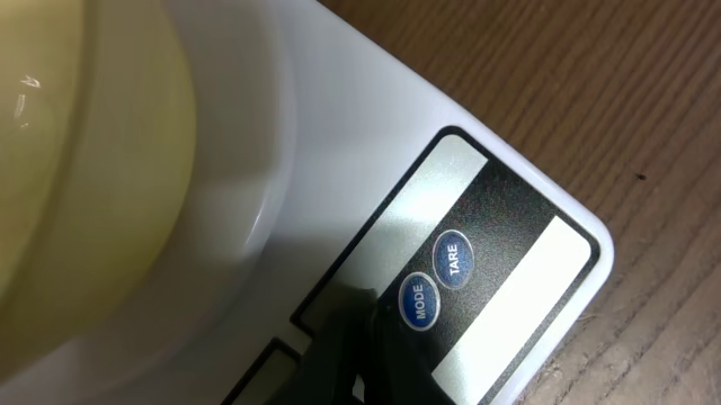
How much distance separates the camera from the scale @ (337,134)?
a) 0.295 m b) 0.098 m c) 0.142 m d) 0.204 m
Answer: b
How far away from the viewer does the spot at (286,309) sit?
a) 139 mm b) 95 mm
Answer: b
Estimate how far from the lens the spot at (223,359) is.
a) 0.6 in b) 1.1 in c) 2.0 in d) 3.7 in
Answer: d
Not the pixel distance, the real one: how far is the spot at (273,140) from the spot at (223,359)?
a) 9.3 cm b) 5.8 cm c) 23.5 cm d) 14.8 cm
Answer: b
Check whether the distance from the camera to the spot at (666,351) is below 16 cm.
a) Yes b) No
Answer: a
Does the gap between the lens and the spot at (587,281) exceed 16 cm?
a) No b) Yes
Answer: a
